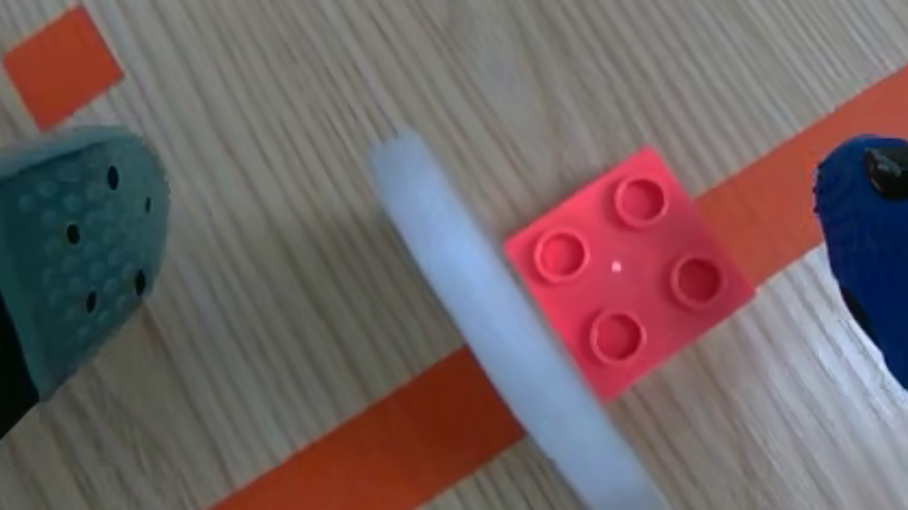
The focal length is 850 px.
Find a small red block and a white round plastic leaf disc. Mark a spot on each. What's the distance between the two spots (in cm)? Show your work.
Small red block: at (623, 266), depth ≈ 16.0 cm
White round plastic leaf disc: at (522, 357), depth ≈ 15.7 cm
Offset in the image plane ≈ 2.5 cm
Depth offset = 16.0 − 15.7 = 0.3 cm
Total distance = √(offset in the image plane² + depth offset²) = √(2.5² + 0.3²) = 2.5 cm
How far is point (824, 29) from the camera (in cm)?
17.4
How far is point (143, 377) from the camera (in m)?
0.159
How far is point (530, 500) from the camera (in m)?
0.153
